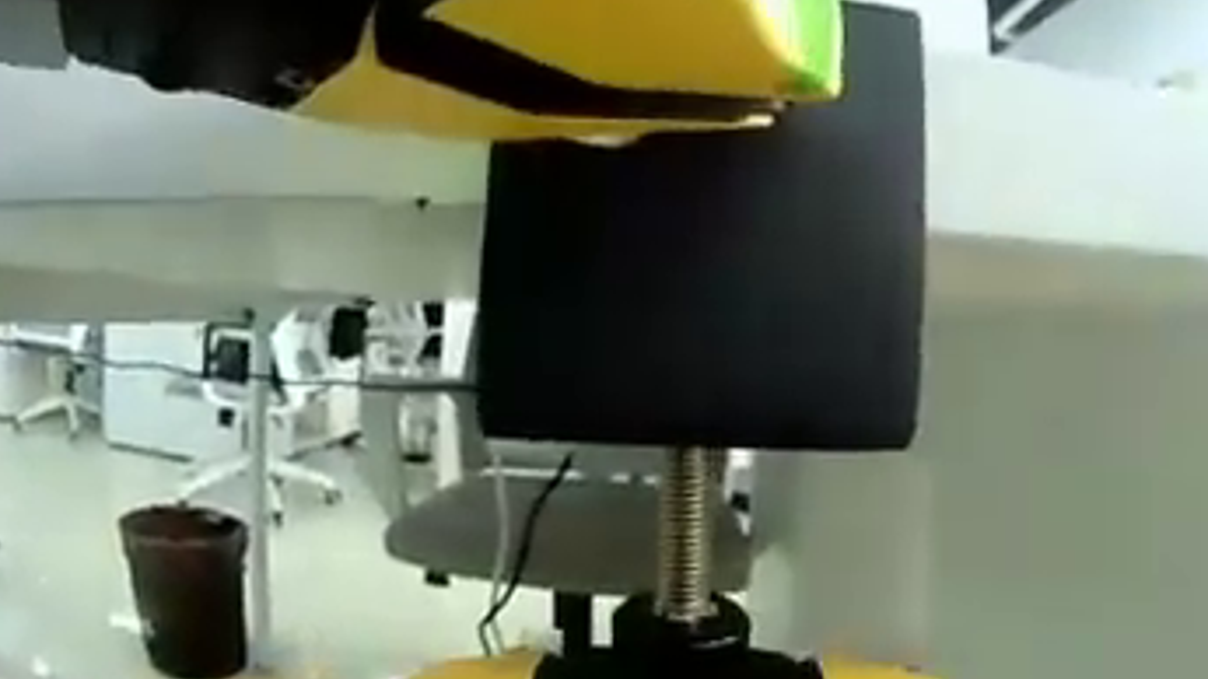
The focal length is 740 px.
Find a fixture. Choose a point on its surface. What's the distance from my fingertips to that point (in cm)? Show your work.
Where the fingertips would meet: at (751, 595), depth: about 12.8 cm
Fixture: at (698, 295), depth: about 7.5 cm
Ahead = object depth - fingertip depth = 7.5 - 12.8 = -5.3 cm
Right of the fingertips: about -1.0 cm
Down from the fingertips: about -5.5 cm
Total distance = sqrt(ahead^2 + right^2 + down^2) = sqrt((-5.3)^2 + (-1.0)^2 + (-5.5)^2) = 7.7 cm
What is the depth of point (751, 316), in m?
0.076
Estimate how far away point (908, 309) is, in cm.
7.7
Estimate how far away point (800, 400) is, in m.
0.076
